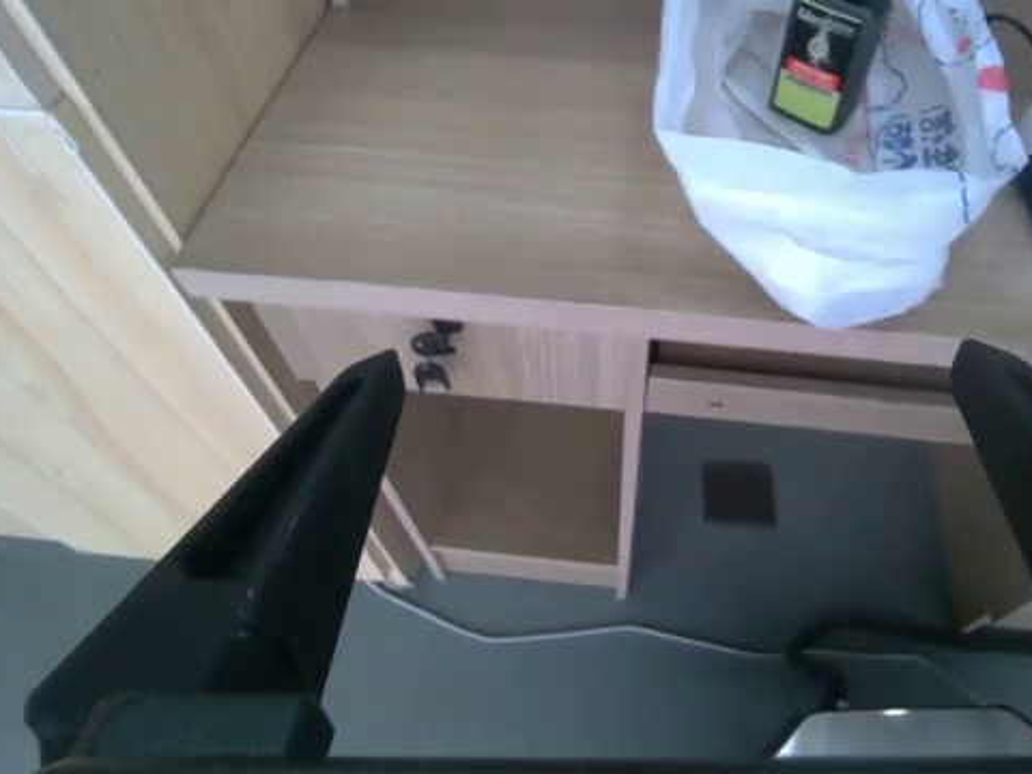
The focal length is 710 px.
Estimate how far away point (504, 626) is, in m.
1.018
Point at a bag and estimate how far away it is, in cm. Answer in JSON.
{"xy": [835, 211], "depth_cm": 40.1}
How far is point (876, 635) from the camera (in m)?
1.021
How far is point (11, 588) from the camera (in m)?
1.041
